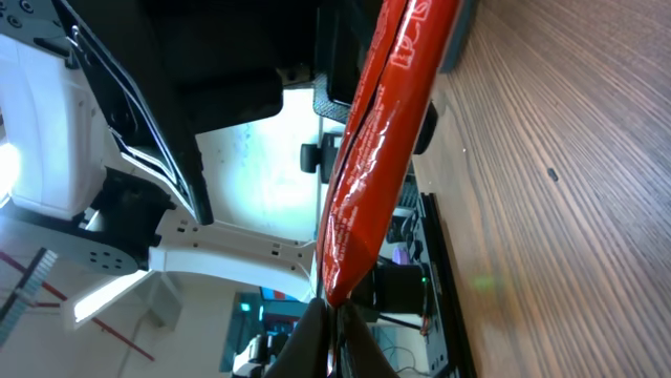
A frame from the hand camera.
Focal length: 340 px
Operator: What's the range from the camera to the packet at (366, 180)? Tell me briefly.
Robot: Its depth is about 70 mm.
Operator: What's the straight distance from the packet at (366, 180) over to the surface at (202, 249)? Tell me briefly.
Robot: The distance is about 326 mm.
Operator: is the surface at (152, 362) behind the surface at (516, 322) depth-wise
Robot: yep
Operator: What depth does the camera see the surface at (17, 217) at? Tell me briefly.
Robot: 290 mm, roughly.
